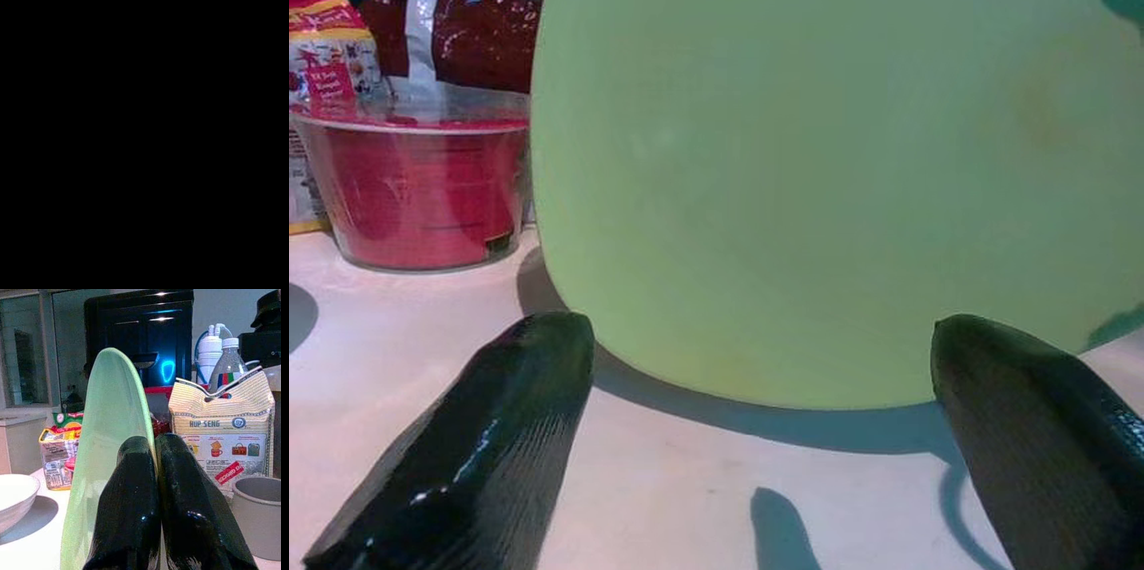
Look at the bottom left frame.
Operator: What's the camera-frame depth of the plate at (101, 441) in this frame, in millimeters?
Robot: 213 millimeters.
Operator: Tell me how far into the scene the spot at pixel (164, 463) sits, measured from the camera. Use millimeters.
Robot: Depth: 72 millimeters.
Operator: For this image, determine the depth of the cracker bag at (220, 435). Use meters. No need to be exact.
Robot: It's 0.36 meters away.
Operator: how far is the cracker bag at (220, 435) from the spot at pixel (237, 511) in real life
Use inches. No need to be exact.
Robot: I get 4 inches.
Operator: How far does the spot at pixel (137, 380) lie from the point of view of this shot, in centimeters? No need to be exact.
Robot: It's 11 centimeters away.
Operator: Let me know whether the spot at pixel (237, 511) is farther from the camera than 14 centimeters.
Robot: Yes.
